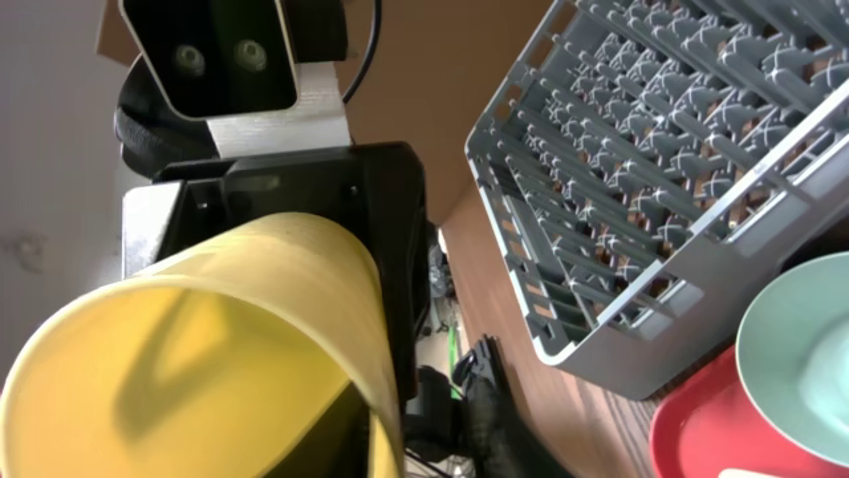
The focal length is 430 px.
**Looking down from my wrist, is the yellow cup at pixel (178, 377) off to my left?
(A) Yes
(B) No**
A

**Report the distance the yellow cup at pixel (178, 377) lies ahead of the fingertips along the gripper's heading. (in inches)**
0.4 in

